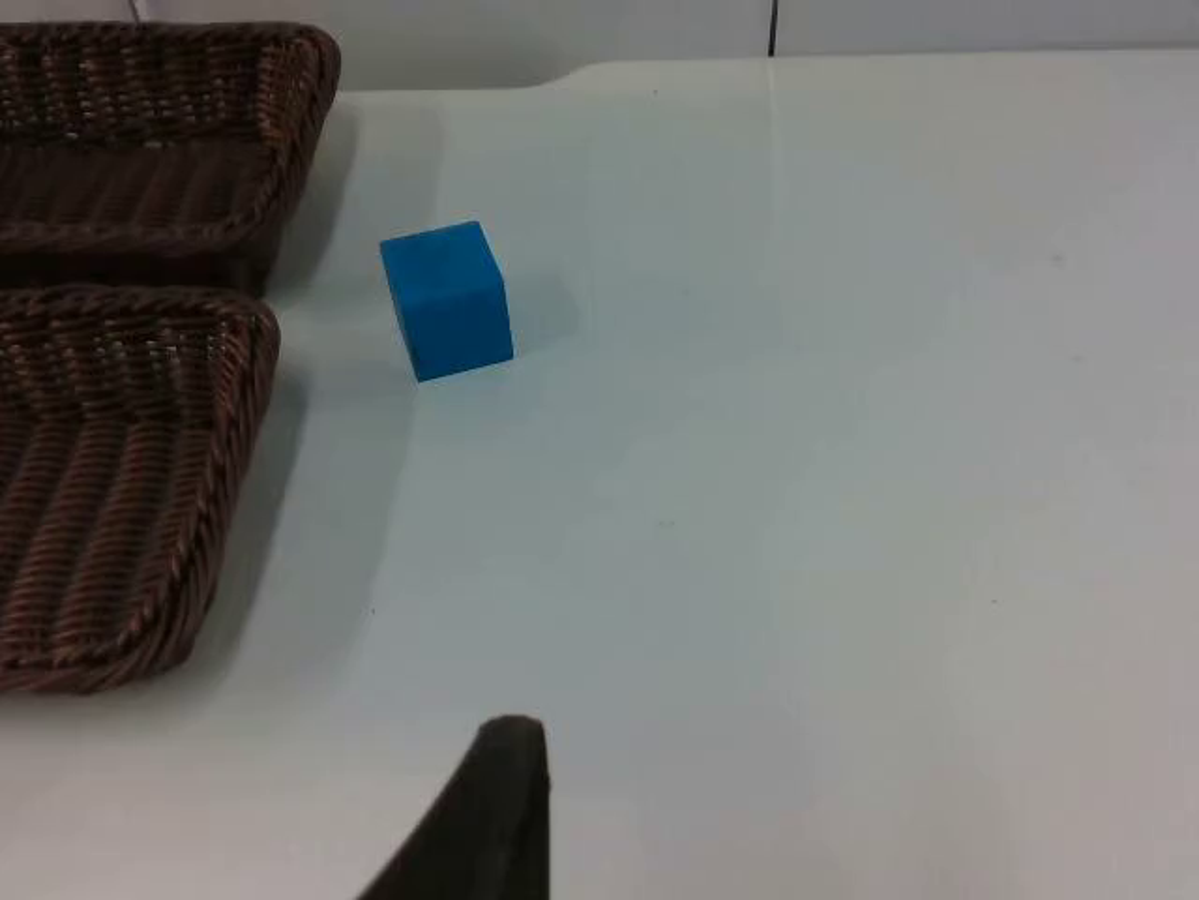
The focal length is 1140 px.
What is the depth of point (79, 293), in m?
0.501
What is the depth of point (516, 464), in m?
0.512
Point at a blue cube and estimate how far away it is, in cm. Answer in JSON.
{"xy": [446, 299], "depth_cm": 51.5}
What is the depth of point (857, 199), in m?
0.627
